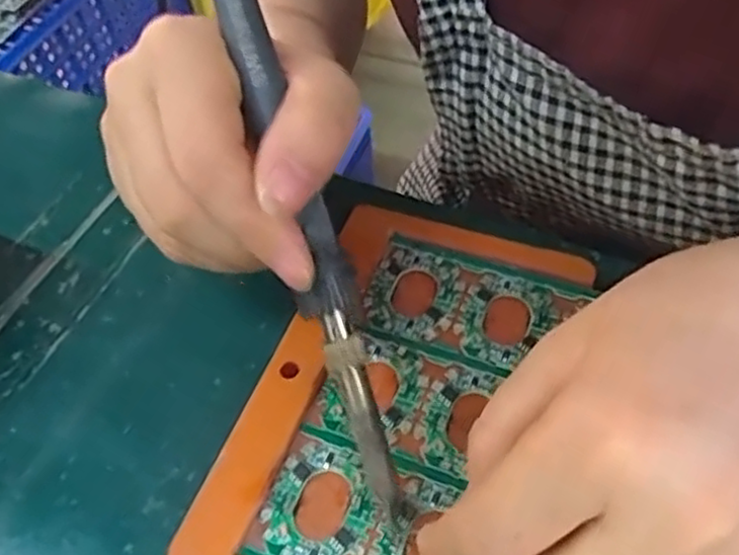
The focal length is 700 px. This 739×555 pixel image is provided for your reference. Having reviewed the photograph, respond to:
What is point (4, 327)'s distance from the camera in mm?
273

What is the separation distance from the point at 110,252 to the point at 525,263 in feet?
0.545

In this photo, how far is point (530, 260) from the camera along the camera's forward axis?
257 millimetres

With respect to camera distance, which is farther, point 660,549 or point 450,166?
point 450,166

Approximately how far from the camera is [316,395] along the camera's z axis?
234mm

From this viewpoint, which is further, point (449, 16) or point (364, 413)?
point (449, 16)

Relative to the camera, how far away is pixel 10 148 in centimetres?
33.3

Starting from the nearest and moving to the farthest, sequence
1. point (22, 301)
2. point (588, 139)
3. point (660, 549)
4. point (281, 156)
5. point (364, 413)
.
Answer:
point (660, 549)
point (281, 156)
point (364, 413)
point (588, 139)
point (22, 301)

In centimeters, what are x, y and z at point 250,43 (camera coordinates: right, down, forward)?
(-3.3, -6.5, 19.2)

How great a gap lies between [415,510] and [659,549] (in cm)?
8.5

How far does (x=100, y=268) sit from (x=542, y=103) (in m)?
0.182

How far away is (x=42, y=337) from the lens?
26.9 cm

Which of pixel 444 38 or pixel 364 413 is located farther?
pixel 444 38

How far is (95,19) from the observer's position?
3.459ft

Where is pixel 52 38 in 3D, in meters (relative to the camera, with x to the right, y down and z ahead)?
(-0.449, -0.339, 0.988)

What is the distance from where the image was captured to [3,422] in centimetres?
25.0

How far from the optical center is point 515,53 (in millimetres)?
224

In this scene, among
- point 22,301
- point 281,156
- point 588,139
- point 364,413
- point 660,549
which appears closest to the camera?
point 660,549

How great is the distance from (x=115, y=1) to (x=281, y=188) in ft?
3.463

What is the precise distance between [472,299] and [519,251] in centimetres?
2.8

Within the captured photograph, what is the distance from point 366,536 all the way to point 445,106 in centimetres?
15.8

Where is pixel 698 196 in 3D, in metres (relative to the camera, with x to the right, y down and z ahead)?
(0.098, -0.024, 0.206)

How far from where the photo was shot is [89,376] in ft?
0.845
